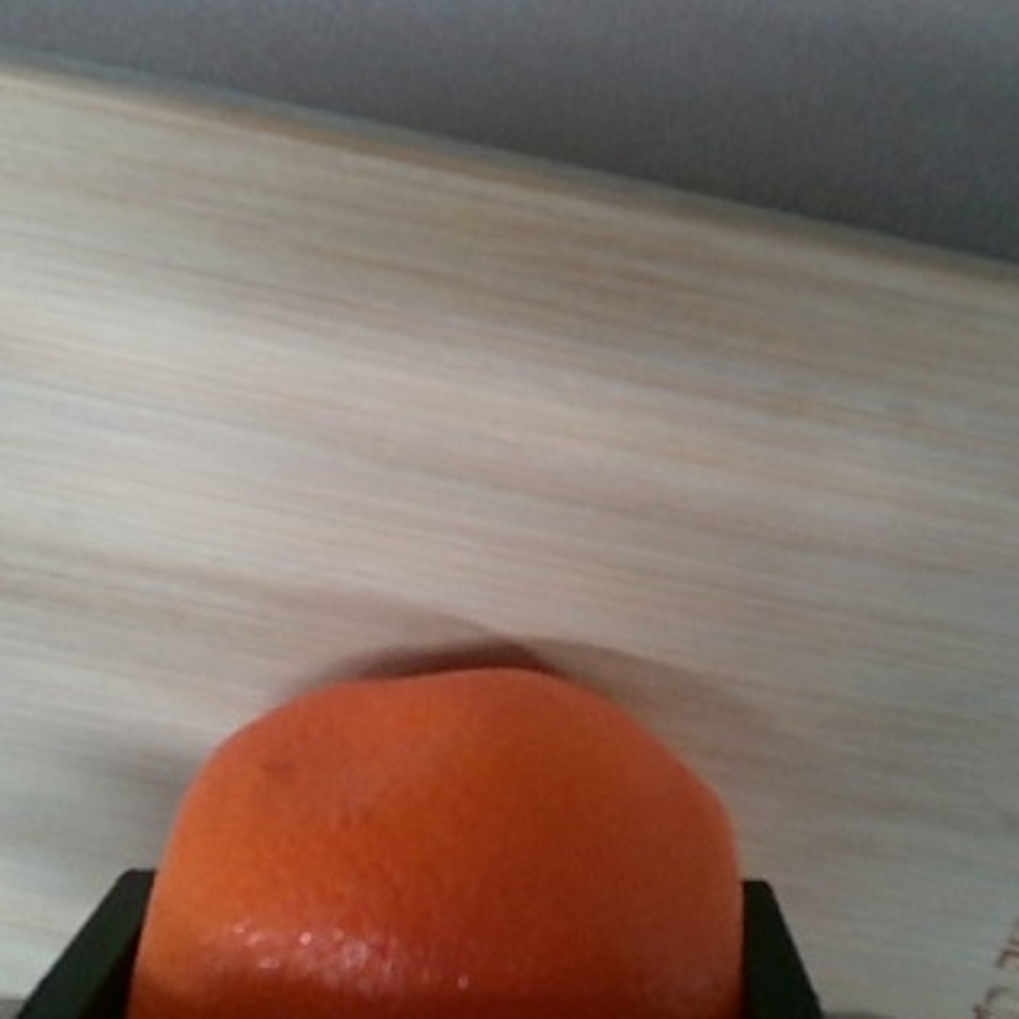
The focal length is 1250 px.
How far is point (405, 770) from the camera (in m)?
0.130
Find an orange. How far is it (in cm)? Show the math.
Location: (437, 994)
Opposite edges: (139, 964), (738, 964)
Apparent size = 738 - 139 = 599 px
Real size ≈ 6.1 cm
Distance from the camera = focal length · real size / apparent size = 1250 · 6.1 / 599 = 12.7 cm
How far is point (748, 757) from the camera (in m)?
0.166
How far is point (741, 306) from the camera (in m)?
0.142
